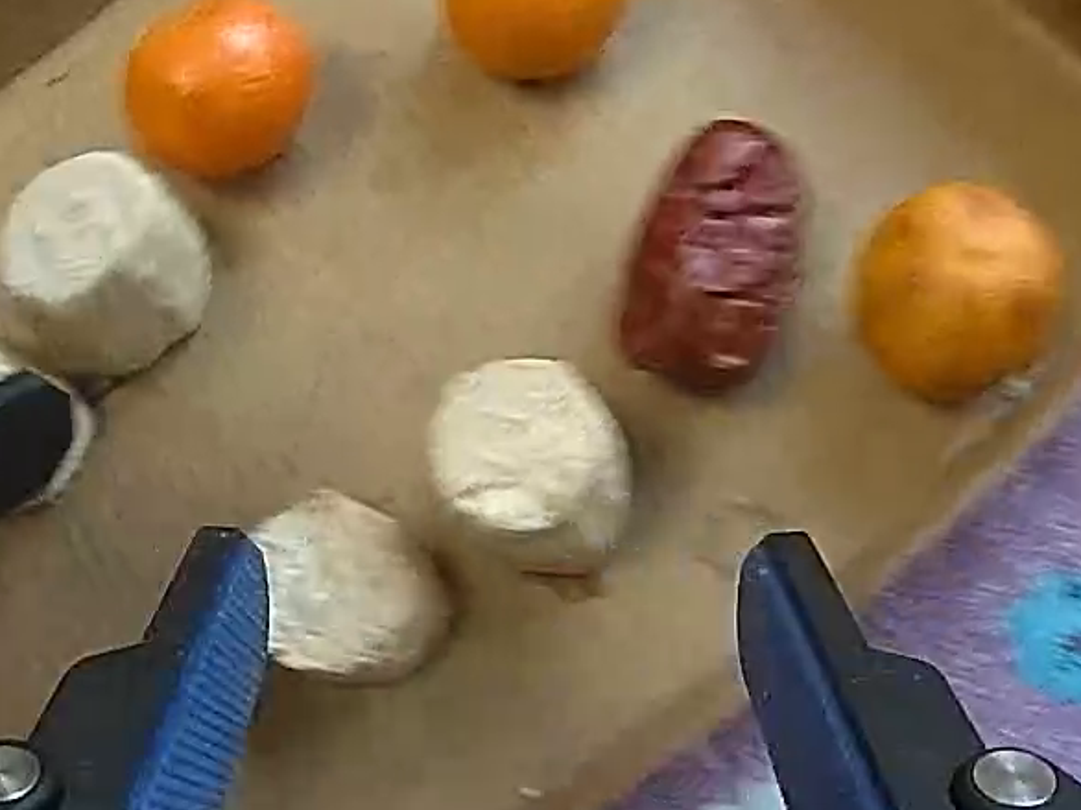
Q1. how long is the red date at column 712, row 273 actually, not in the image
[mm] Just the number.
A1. 43

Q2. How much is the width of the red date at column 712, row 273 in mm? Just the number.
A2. 26

